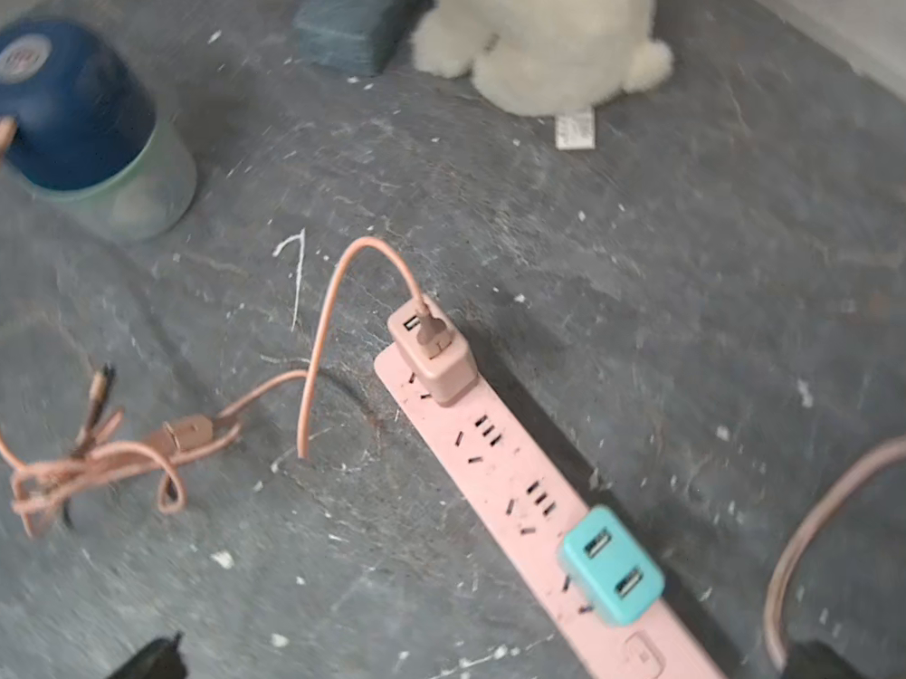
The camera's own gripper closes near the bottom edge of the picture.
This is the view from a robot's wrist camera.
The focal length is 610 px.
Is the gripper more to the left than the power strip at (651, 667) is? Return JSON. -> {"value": true}
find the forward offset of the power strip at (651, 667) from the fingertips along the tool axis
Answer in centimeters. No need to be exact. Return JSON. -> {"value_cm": 12}
